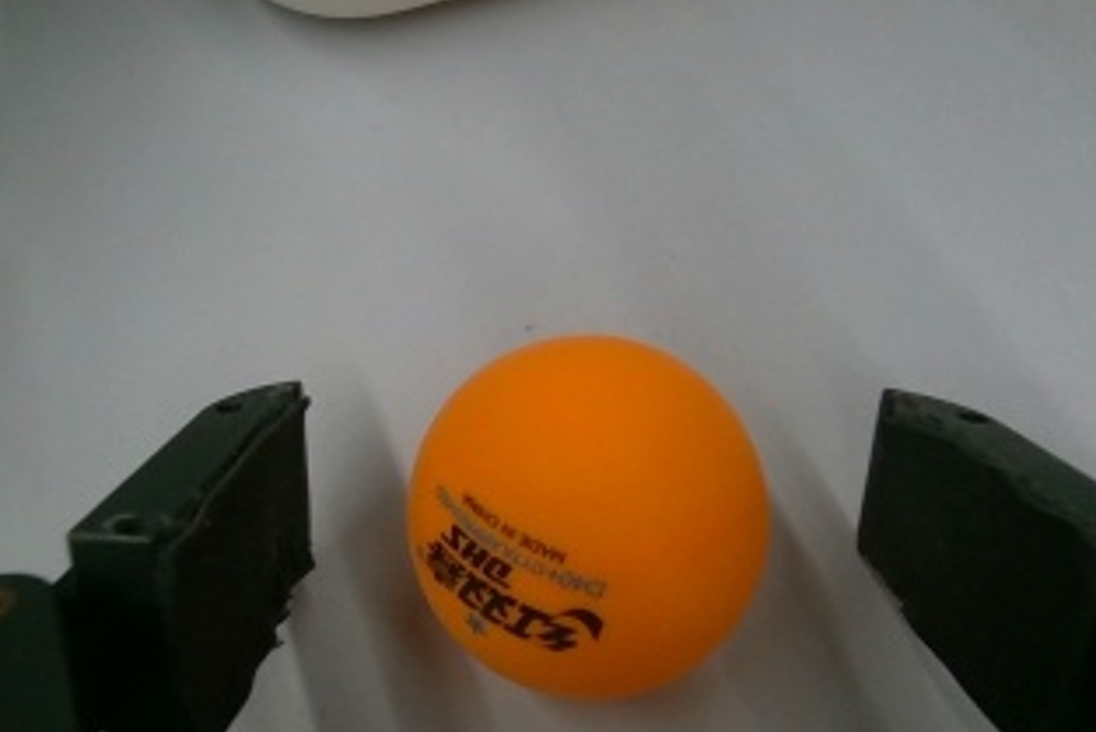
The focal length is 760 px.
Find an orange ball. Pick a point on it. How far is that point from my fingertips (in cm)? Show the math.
Where the fingertips would meet: pixel (570, 415), depth ≈ 11.2 cm
Orange ball: pixel (586, 516), depth ≈ 7.0 cm
Forward = object depth − fingertip depth = 7.0 − 11.2 = -4.2 cm
Right of the fingertips ≈ -0.2 cm
Down from the fingertips ≈ 0.7 cm
Straight-line distance = √(forward² + right² + down²) = √((-4.2)² + (-0.2)² + 0.7²) = 4.3 cm
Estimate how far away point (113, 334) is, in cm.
12.4
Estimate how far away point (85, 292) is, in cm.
12.7
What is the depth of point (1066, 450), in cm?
11.2
